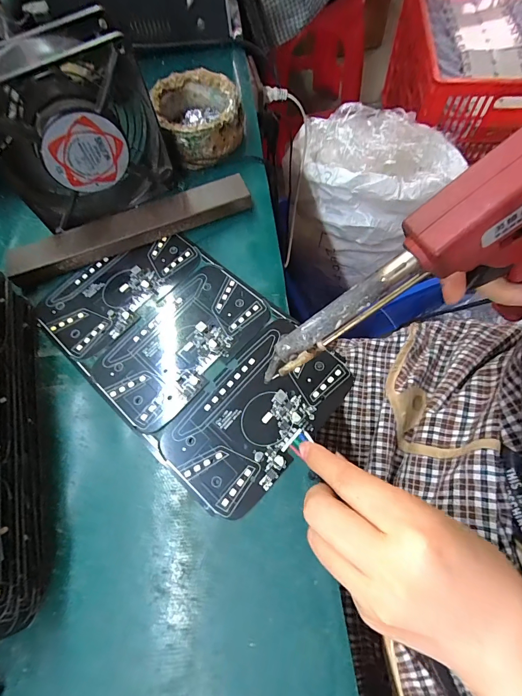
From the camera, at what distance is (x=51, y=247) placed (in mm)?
286

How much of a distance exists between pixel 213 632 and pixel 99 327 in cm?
21.8

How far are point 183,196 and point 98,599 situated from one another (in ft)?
0.982

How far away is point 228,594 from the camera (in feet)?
0.666

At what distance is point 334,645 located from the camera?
0.189 meters

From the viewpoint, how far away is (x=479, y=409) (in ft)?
0.957

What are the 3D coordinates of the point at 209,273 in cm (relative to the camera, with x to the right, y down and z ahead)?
(-4.2, -6.1, 28.5)

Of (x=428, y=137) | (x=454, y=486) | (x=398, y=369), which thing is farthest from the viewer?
(x=428, y=137)

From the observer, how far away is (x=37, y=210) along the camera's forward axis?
276 mm

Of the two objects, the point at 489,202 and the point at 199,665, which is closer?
the point at 489,202

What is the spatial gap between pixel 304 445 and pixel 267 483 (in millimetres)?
37

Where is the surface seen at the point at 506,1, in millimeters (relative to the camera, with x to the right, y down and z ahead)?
(903, -1271, 1271)

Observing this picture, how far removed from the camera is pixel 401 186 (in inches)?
25.77

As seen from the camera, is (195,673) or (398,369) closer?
(195,673)

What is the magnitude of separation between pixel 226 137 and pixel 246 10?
82.4cm

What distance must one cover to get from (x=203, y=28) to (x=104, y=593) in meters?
0.525

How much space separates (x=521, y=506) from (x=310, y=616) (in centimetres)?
15.1

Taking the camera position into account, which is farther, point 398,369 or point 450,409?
point 398,369

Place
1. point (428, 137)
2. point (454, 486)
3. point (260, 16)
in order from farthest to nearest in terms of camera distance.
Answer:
1. point (260, 16)
2. point (428, 137)
3. point (454, 486)

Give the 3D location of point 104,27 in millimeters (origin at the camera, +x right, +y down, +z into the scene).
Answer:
(-104, -213, 231)

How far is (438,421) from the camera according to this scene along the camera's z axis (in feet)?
0.970

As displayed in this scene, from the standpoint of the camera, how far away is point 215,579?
0.206 m

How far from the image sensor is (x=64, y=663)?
0.639 feet
